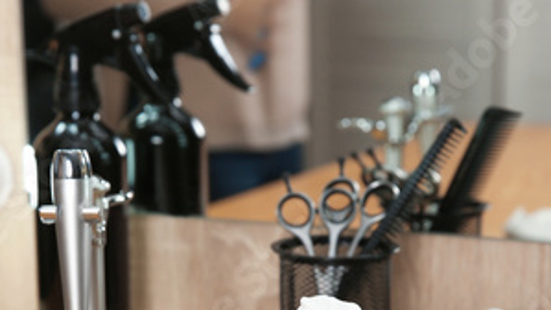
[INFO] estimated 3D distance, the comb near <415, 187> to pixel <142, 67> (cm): 21.4
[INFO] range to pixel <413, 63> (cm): 114.8
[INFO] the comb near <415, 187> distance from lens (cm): 108.2
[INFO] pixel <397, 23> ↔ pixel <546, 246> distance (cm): 17.2
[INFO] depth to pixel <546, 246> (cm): 112.0
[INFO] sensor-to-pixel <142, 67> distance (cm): 117.8
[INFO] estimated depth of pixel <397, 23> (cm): 114.4
